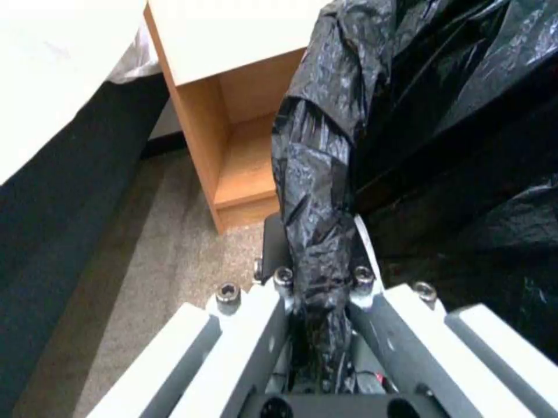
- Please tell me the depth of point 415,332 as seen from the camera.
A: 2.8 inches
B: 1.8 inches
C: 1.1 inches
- A
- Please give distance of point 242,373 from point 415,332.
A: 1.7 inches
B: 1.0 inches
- A
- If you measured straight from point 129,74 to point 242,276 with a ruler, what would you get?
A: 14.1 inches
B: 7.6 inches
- A
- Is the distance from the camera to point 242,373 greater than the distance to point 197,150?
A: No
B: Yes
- A
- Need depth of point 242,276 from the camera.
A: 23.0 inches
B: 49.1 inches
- A
